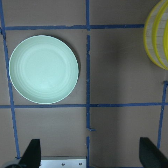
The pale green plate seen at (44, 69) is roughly 20.0 centimetres across.
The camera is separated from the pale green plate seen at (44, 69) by 48.8 centimetres.
